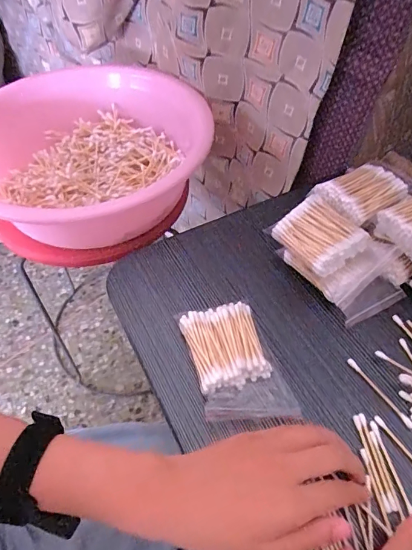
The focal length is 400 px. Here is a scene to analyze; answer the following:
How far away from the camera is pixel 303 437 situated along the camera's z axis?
285 millimetres

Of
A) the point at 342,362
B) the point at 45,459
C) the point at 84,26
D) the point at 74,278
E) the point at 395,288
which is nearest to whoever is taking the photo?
the point at 45,459

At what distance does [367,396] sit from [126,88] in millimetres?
549

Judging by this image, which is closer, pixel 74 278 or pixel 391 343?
pixel 391 343

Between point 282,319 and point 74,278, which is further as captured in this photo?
point 74,278

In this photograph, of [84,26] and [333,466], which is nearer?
[333,466]

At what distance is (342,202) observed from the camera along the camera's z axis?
412 mm

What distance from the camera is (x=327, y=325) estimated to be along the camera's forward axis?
15.20 inches

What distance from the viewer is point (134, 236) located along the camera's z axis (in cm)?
53.1

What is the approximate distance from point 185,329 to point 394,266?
0.711ft

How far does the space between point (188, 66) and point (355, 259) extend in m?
0.36

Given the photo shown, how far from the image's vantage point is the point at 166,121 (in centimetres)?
64.6

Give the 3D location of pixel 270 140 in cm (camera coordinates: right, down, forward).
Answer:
(9.2, -19.2, 56.8)

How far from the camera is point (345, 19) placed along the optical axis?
1.311ft

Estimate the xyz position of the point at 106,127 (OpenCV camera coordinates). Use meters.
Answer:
(-0.160, -0.236, 0.631)

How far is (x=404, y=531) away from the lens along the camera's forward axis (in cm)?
26.7

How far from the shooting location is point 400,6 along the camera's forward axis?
0.38 m

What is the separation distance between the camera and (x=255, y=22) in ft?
1.56

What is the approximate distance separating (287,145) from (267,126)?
0.136 ft

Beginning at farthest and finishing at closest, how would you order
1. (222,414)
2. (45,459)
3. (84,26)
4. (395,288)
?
(84,26), (395,288), (222,414), (45,459)

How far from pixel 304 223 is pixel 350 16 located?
0.21 m

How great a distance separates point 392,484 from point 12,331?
878mm

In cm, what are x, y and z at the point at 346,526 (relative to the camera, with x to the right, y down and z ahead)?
(8.8, 15.8, 25.6)
